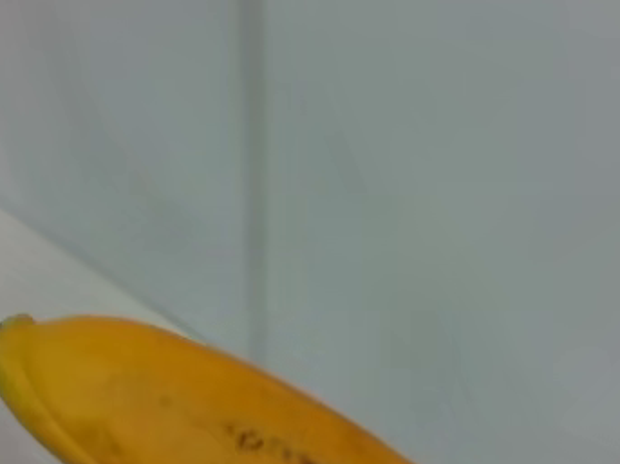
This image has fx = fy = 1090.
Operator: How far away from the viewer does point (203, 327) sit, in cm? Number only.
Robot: 52.3
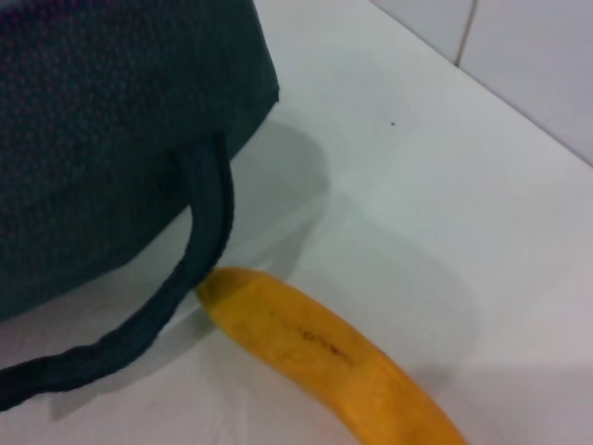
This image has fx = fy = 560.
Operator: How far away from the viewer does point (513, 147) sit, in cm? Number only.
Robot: 33.2
